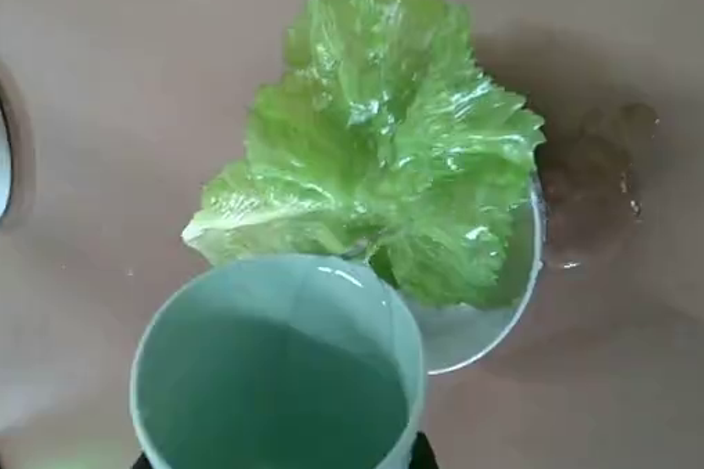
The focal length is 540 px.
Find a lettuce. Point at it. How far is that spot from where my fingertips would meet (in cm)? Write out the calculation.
Where the fingertips would meet: at (293, 448), depth ≈ 15.6 cm
Lettuce: at (390, 155), depth ≈ 19.8 cm
Forward = object depth − fingertip depth = 19.8 − 15.6 = 4.2 cm
Right of the fingertips ≈ 3.4 cm
Down from the fingertips ≈ -9.4 cm
Distance = √(forward² + right² + down²) = √(4.2² + 3.4² + (-9.4)²) = 10.8 cm
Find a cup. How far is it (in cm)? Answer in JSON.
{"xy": [280, 375], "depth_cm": 15.6}
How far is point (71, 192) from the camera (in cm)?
46.3
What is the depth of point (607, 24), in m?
0.19
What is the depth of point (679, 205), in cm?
19.1
